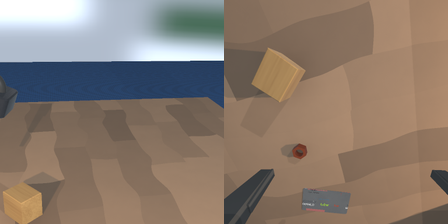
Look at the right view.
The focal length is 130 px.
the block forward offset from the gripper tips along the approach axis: 0.08 m
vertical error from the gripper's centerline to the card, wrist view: Down by 0.16 m
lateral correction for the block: Left by 0.07 m
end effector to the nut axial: 0.12 m
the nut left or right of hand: Left
